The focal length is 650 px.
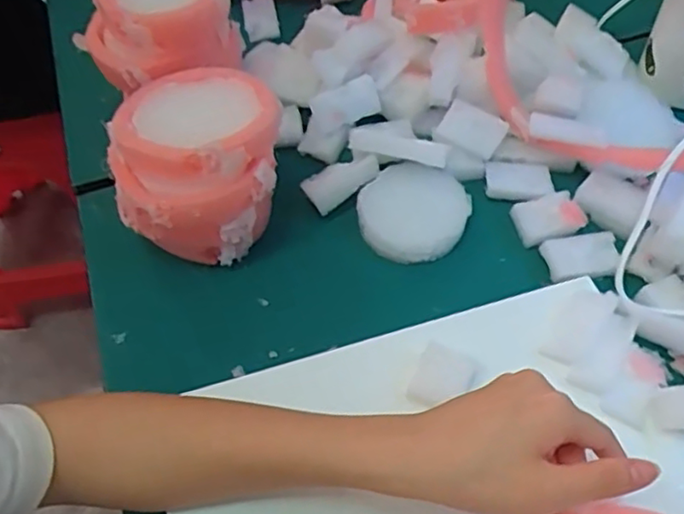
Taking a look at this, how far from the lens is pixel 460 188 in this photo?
472 millimetres

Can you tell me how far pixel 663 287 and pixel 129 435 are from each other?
1.113ft

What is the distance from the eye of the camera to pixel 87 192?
51.2cm

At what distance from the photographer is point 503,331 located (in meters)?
0.42

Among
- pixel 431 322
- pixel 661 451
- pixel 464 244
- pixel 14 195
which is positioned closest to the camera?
pixel 661 451

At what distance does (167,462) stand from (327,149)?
27.8 centimetres

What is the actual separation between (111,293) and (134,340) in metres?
0.04

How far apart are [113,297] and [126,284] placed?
1.3 cm

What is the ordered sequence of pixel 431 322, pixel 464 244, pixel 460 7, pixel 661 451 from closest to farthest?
pixel 661 451
pixel 431 322
pixel 464 244
pixel 460 7

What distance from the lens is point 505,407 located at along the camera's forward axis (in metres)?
0.31

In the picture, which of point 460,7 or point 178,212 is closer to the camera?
point 178,212

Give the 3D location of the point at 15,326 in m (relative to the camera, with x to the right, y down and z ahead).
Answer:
(-0.669, 0.143, 1.331)

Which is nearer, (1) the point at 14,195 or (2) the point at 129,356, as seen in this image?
(2) the point at 129,356

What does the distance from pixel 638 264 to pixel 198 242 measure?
301 mm

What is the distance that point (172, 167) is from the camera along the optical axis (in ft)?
1.29

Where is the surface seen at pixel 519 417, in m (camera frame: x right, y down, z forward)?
(0.083, 0.074, 0.303)

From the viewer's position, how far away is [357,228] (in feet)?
1.57

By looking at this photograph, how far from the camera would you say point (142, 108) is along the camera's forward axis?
1.374ft

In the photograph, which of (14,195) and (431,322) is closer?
(431,322)

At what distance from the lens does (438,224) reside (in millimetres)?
462

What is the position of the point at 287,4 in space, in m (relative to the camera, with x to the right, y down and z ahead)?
(-0.053, -0.247, 0.634)

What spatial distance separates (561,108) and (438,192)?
0.12 meters

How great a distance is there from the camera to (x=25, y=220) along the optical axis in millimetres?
1504
